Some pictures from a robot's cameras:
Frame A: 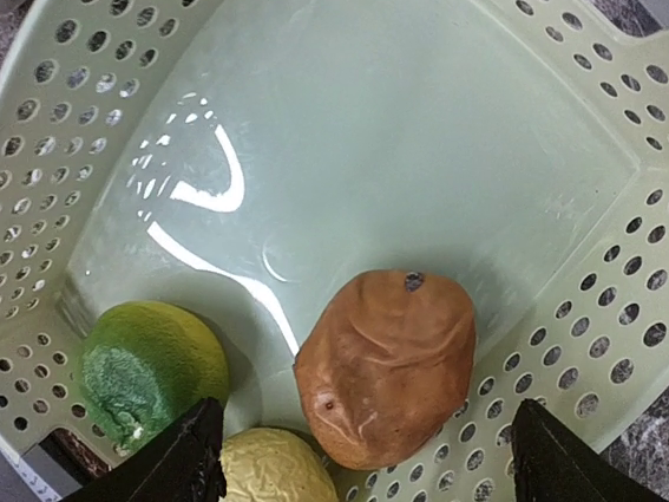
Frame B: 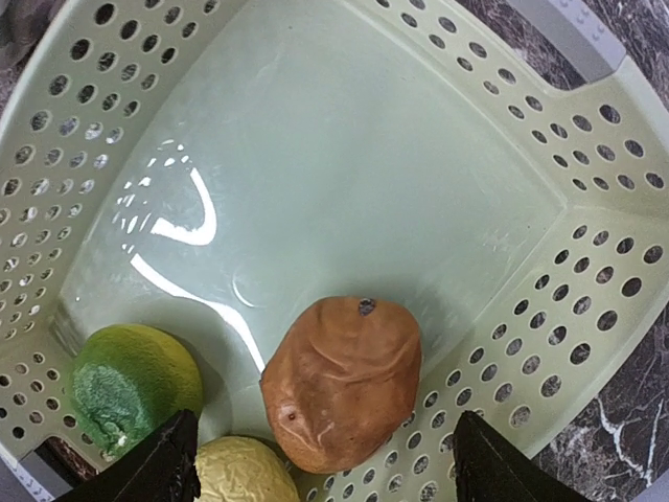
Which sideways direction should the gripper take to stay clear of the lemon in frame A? right
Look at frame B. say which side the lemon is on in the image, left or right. left
